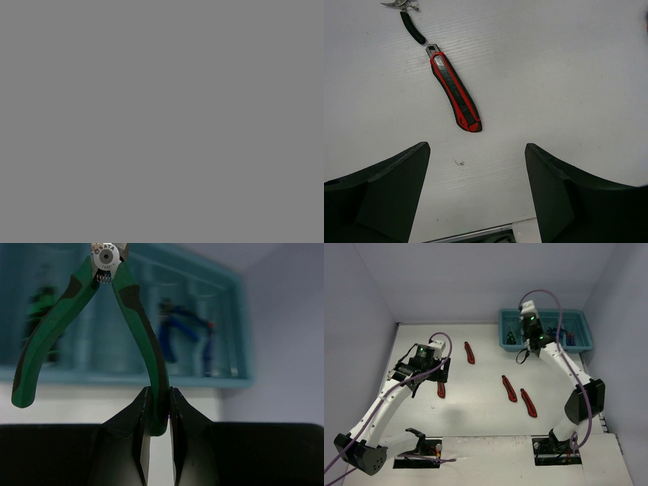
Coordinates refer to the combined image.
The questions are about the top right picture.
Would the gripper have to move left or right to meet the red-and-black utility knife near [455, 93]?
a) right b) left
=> b
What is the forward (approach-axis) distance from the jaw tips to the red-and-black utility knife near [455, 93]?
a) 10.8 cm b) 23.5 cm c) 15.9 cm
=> c
